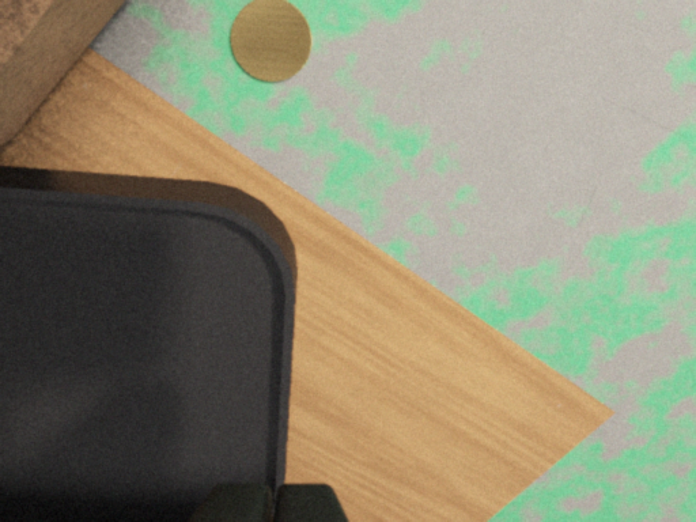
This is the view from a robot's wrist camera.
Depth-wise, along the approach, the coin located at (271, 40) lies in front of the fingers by 12.9 centimetres.
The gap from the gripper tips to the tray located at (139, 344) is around 15.3 centimetres.
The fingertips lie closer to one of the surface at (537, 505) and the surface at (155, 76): the surface at (155, 76).
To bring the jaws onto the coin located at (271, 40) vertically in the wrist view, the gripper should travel 4.2 centimetres up.
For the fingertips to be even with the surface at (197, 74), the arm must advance 13.1 centimetres.
